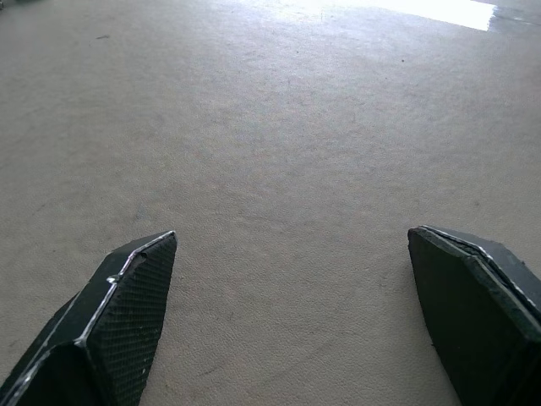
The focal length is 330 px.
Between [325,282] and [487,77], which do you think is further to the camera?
[487,77]

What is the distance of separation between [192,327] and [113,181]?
0.069m

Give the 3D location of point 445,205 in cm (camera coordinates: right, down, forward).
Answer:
(6.3, 0.1, 11.6)

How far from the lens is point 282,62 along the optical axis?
18.8 centimetres

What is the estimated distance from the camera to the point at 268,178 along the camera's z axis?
127mm

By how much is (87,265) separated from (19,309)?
0.021 meters

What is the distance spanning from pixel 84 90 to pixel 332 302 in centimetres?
16.7

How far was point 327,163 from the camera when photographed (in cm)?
13.2

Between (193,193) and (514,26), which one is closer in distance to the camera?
(193,193)

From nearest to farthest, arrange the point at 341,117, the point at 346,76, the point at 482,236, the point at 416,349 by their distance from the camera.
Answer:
the point at 416,349 → the point at 482,236 → the point at 341,117 → the point at 346,76

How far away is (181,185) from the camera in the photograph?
0.415 ft

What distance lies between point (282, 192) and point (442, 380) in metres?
0.073

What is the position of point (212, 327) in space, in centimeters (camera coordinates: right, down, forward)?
(-1.4, 3.4, 9.1)

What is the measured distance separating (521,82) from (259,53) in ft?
0.454

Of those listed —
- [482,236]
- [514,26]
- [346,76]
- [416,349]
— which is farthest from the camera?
[514,26]

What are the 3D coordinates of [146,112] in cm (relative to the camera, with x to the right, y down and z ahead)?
(-5.7, -4.4, 16.0)

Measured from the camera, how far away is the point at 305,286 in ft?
0.323

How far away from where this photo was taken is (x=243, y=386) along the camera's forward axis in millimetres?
82

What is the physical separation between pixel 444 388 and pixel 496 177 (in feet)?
0.271

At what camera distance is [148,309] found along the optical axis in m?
0.078

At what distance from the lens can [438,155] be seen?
133 mm

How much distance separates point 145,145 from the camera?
0.470 ft

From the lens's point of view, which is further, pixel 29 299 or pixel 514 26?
pixel 514 26
